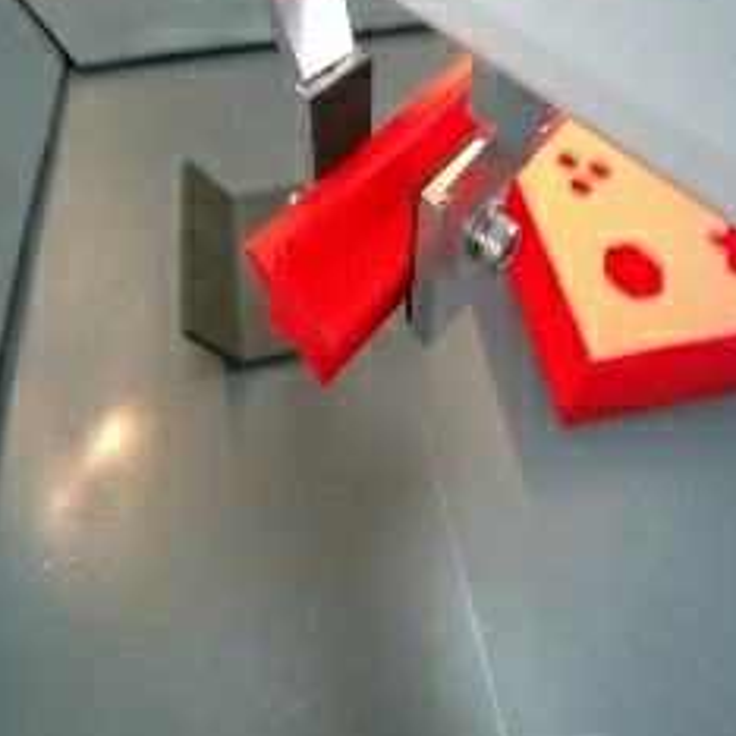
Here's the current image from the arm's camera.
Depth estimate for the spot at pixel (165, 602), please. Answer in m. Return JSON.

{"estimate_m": 0.242}

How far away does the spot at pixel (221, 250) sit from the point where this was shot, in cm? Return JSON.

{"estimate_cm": 32.8}

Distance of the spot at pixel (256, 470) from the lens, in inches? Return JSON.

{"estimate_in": 10.8}

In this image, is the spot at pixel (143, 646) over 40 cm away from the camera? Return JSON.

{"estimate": false}

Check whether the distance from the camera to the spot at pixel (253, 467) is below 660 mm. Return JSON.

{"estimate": true}

